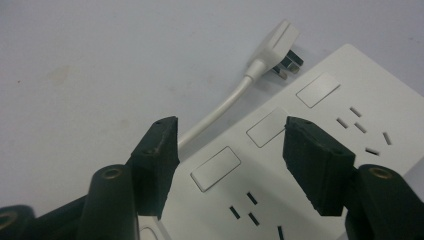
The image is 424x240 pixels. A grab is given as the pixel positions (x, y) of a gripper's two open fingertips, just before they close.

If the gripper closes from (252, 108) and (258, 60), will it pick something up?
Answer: No

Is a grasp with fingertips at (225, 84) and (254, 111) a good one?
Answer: Yes

